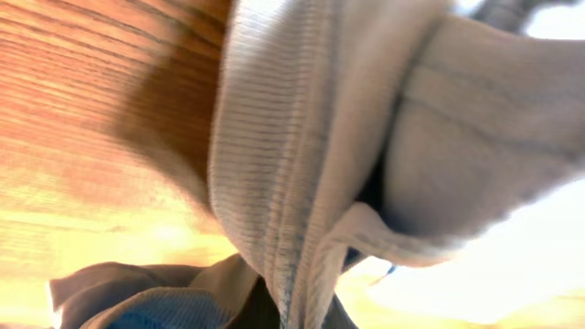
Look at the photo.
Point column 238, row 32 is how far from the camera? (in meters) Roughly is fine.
0.10 m.
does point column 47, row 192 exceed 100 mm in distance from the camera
Yes.
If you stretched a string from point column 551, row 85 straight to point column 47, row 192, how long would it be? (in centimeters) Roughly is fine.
24 cm.
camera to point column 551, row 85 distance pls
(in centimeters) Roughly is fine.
10 cm.
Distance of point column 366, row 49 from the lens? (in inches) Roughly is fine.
4 in.
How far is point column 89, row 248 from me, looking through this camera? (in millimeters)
216 mm.
